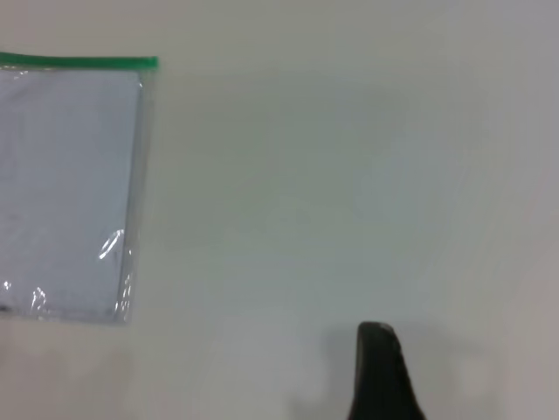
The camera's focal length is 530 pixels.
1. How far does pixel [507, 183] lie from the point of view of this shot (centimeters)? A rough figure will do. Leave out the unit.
46
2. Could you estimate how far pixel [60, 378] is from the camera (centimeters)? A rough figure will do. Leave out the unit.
43
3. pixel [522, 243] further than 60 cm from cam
no
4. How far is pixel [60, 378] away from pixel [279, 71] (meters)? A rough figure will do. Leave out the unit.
0.32
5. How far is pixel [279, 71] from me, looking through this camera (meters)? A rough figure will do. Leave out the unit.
0.49
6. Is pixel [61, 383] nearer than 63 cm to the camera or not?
yes
